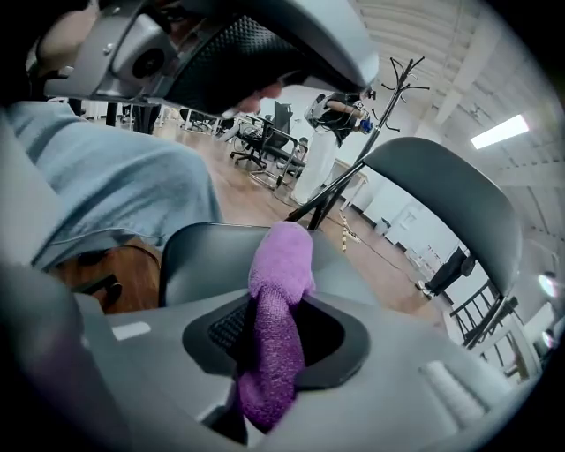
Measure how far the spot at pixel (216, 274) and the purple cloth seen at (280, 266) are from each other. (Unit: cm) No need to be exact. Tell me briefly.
Roughly 10 centimeters.
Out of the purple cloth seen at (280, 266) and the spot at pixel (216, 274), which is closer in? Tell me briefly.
The purple cloth seen at (280, 266) is closer.
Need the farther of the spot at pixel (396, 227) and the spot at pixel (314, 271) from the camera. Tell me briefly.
The spot at pixel (396, 227) is deeper.
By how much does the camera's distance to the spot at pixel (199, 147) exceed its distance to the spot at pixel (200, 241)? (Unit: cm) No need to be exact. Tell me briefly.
Around 171 centimeters, I think.
